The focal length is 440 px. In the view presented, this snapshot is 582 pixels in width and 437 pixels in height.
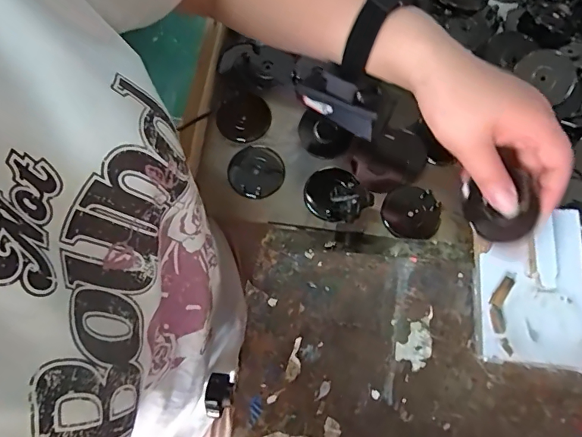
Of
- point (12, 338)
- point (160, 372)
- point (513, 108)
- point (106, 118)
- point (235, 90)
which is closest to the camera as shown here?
point (12, 338)

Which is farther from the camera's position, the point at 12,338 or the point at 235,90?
the point at 235,90

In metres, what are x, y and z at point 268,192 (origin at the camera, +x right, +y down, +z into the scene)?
(-0.022, -0.026, 0.443)

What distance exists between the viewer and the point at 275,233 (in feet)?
1.359

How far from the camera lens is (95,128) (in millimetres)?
226

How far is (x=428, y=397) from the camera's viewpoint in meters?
0.326

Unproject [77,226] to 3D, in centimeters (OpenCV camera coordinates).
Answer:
(-11.1, 0.4, 22.9)

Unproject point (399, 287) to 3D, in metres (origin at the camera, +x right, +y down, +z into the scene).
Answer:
(0.086, 0.055, 0.353)

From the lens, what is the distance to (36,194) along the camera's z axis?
0.213 m

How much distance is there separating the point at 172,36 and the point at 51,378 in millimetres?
376

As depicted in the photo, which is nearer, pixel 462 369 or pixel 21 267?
pixel 21 267

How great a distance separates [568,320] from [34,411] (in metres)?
0.340

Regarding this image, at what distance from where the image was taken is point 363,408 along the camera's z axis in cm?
32.6

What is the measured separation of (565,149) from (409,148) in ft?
0.681

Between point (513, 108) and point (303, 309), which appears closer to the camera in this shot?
point (513, 108)

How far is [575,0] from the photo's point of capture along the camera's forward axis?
1.630ft

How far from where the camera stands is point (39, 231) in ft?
0.690

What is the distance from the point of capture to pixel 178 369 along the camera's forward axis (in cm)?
33.4

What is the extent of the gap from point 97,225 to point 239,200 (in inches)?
8.31

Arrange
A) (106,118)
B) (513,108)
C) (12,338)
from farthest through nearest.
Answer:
(513,108)
(106,118)
(12,338)

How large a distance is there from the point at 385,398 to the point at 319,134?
0.260 m

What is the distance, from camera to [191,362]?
34.3cm

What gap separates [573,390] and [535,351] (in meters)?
0.039
